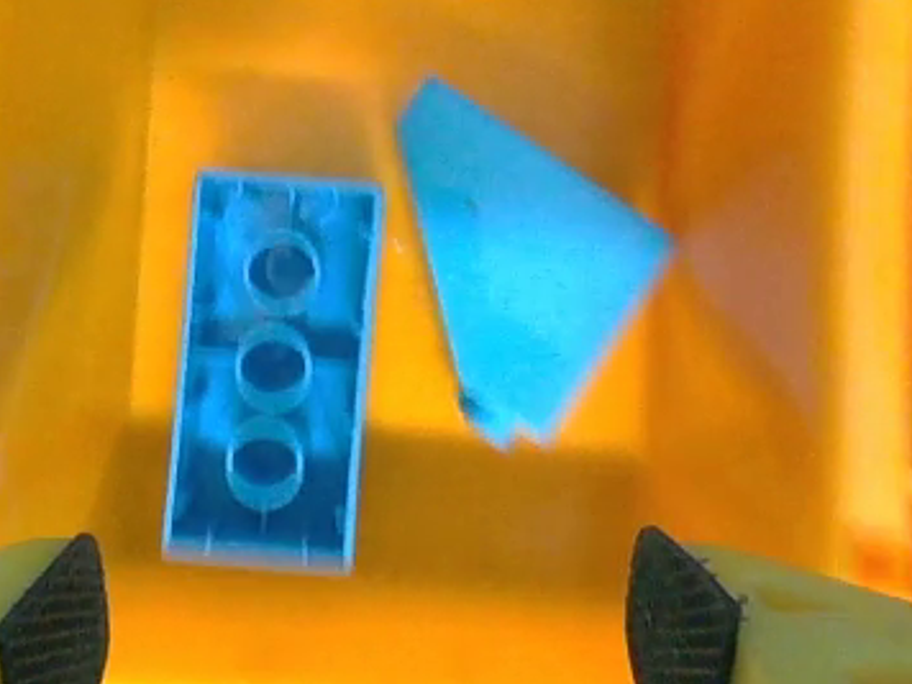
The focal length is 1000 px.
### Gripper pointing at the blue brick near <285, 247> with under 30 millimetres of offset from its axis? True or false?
True.

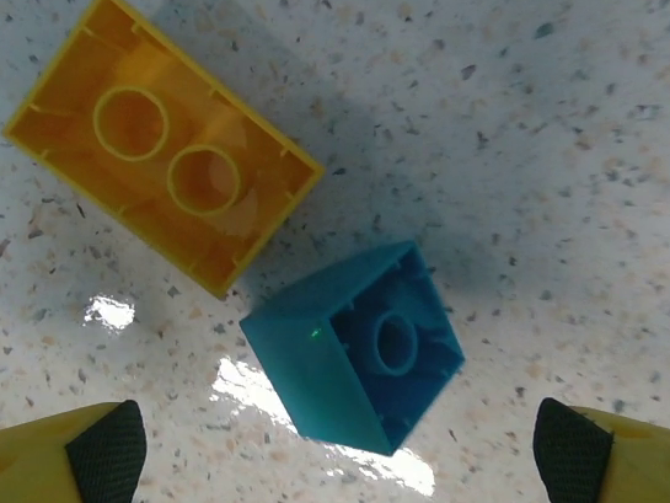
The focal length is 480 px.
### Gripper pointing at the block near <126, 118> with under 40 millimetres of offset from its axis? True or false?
False.

